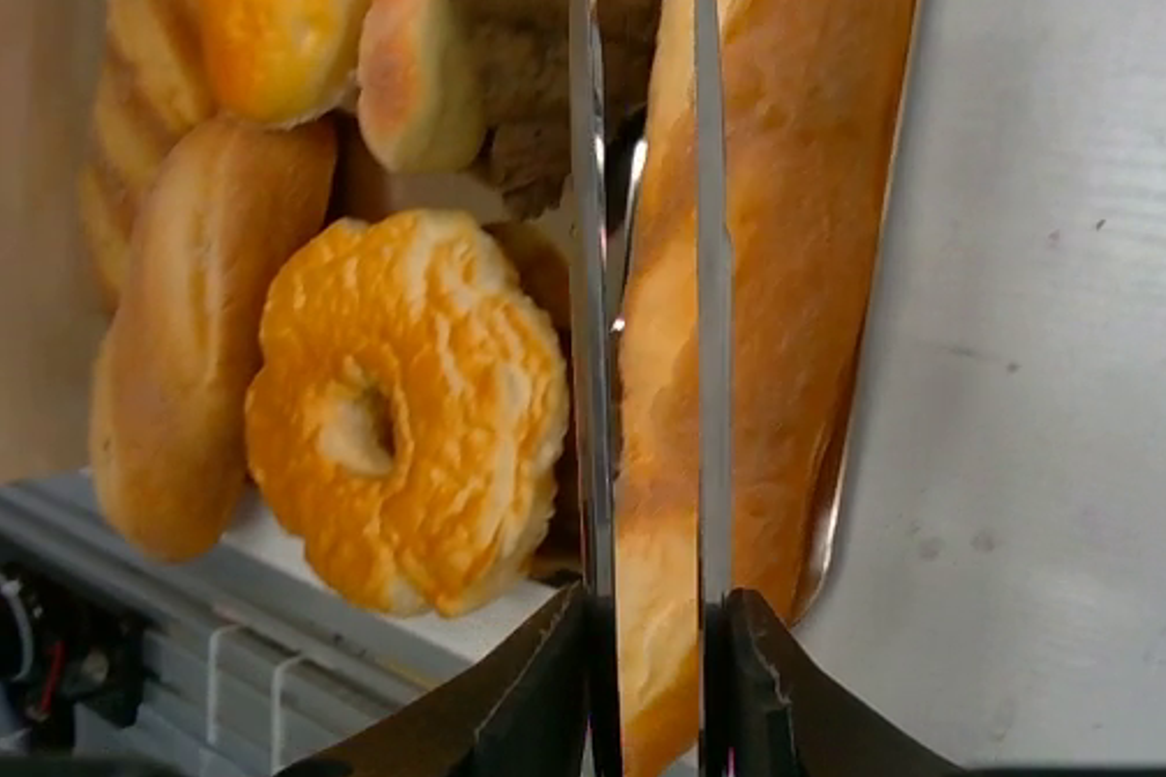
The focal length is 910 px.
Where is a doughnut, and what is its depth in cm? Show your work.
Pixel: (408, 401)
Endpoints: (373, 608), (441, 212)
Apparent size = √((441 − 373)² + (608 − 212)²) = 402 px
Real size ≈ 13.6 cm
Distance from the camera = focal length × real size ÷ apparent size = 910 × 13.6 ÷ 402 = 30.8 cm
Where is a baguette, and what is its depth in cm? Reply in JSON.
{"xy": [815, 3], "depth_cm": 20.7}
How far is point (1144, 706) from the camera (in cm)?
23.8
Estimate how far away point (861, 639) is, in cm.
27.5
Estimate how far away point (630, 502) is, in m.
0.250
